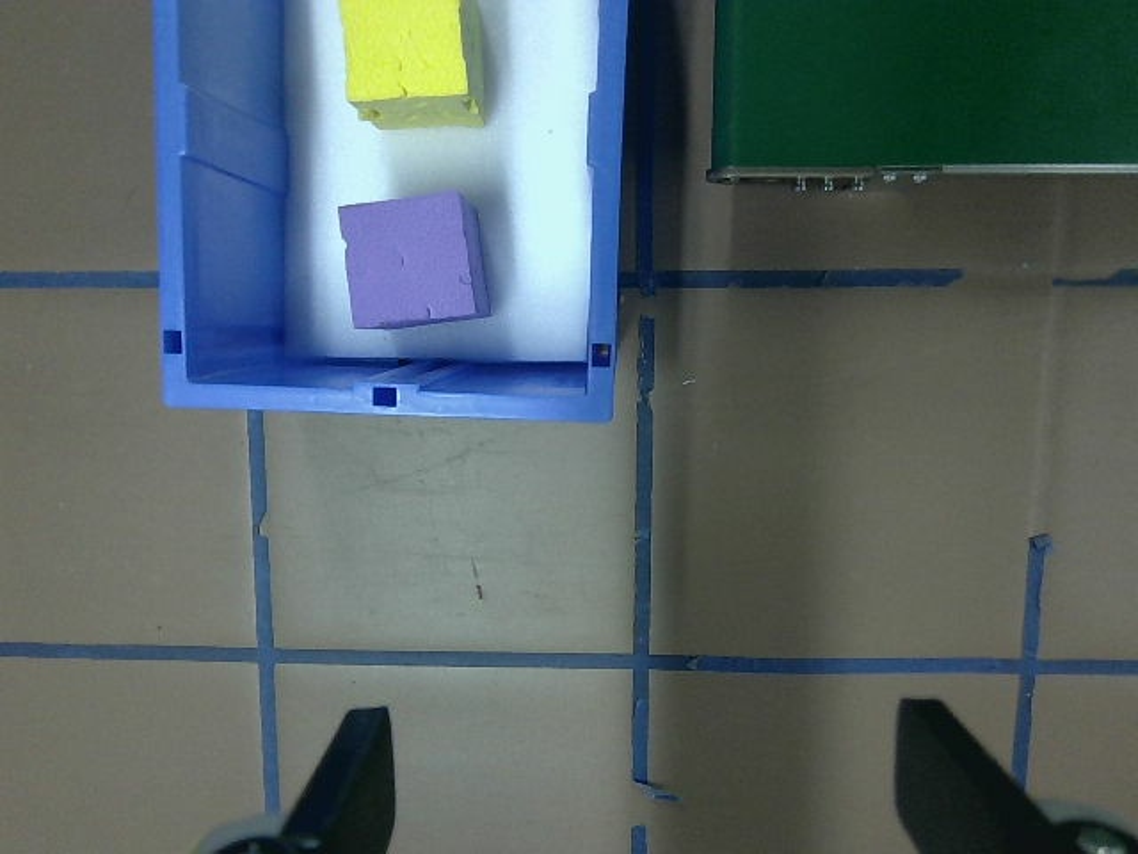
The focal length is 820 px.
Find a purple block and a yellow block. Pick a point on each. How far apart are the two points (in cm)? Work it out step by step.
Purple block: pixel (415, 262), depth ~ 41.1 cm
Yellow block: pixel (415, 64), depth ~ 38.9 cm
Difference across the image ~ 8.9 cm
Depth difference = 41.1 - 38.9 = 2.2 cm
Total distance = sqrt(difference across the image**2 + depth difference**2) = sqrt(8.9**2 + 2.2**2) = 9.2 cm
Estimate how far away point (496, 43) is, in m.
0.44
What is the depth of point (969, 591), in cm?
49.5
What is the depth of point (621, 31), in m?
0.35
